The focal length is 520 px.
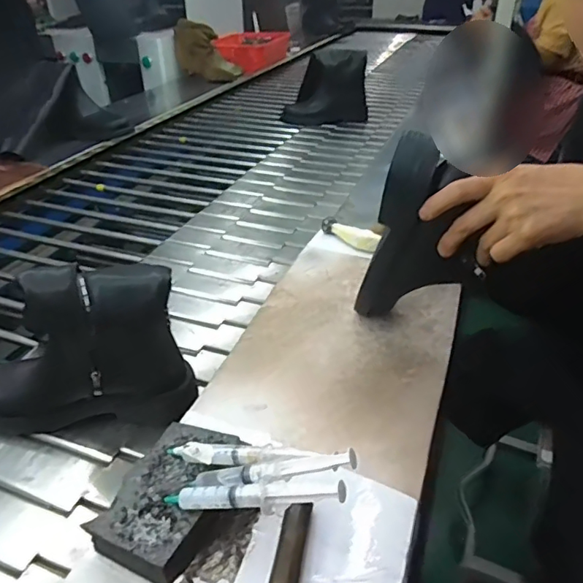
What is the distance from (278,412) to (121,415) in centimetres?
20.8

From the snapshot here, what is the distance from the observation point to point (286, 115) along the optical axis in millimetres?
1698

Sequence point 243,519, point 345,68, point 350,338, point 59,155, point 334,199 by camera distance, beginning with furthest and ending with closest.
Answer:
1. point 345,68
2. point 59,155
3. point 334,199
4. point 350,338
5. point 243,519

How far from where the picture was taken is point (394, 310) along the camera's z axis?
718 millimetres

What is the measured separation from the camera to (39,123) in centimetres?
131.3

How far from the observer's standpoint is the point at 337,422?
21.14 inches

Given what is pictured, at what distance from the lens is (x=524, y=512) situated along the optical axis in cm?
123.1

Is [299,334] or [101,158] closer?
[299,334]

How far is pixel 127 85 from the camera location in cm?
214.6

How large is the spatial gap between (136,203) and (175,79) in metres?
1.095

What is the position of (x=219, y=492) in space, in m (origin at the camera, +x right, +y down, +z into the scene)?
(-0.056, 0.158, 0.406)

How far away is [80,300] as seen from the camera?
0.533m

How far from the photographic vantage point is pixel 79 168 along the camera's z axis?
1317mm

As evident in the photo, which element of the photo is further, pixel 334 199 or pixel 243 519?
pixel 334 199

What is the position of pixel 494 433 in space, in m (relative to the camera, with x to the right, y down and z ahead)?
(0.386, 0.270, 0.981)

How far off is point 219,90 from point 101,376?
1728 mm

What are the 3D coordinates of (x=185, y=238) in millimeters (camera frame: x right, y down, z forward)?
(-207, -103, 1007)

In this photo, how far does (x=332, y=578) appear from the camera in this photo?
1.351 feet

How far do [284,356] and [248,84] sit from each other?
6.018 feet

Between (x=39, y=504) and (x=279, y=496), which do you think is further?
(x=39, y=504)

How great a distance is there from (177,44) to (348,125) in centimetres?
80.5

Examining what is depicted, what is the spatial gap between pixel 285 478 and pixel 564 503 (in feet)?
1.858

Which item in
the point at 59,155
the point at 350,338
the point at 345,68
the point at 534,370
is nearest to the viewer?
the point at 350,338
